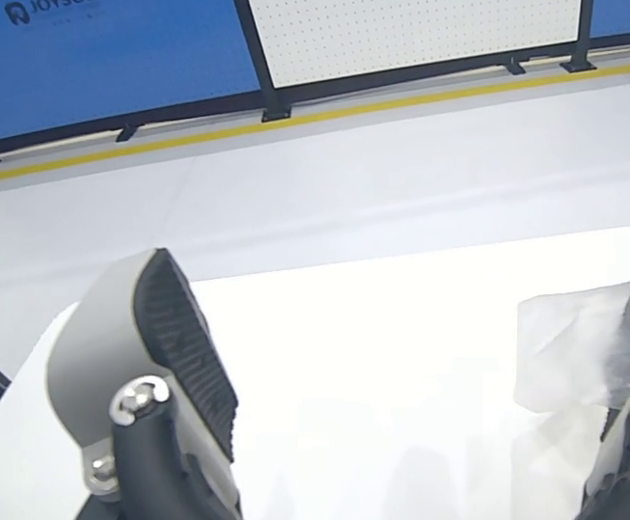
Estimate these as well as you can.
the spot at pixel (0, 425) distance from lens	33cm
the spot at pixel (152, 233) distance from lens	162cm
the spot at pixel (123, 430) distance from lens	8cm
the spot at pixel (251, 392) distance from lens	29cm
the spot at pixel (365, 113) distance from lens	202cm
